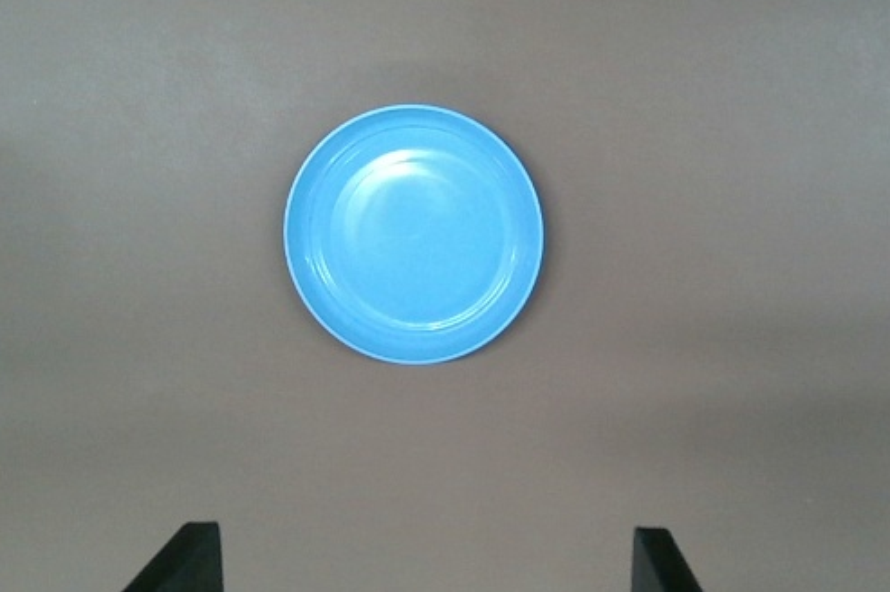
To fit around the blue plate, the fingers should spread 200 mm.
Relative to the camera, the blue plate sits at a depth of 547 mm.
